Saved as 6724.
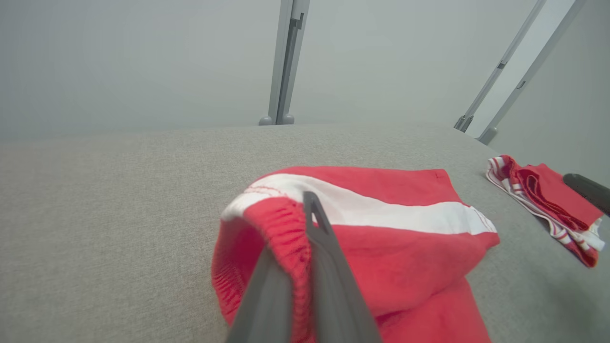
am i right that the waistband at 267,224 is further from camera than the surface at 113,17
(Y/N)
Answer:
N
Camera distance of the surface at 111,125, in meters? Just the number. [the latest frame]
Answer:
0.504
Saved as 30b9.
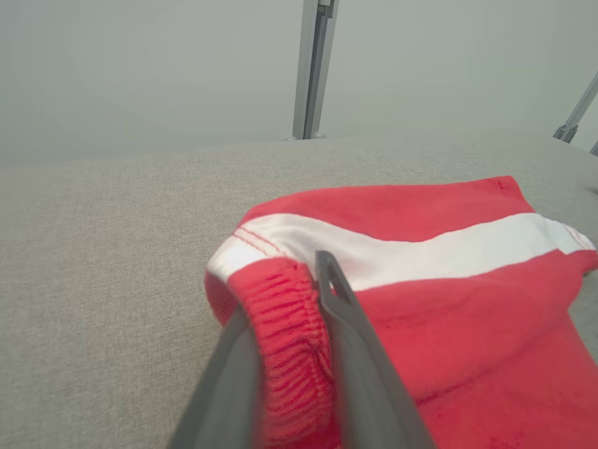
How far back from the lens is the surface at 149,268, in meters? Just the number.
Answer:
0.191
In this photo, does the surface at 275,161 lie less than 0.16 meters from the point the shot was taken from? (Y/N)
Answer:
N
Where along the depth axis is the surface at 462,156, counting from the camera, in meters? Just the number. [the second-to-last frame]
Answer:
0.424
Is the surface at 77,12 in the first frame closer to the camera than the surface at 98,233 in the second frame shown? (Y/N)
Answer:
N
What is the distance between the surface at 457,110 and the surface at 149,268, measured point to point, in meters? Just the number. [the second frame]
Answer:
0.902
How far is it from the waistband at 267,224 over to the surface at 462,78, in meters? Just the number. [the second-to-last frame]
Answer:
1.193
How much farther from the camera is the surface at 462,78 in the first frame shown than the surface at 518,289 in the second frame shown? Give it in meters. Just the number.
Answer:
0.808
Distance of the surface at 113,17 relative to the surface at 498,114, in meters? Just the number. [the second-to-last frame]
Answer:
1.377
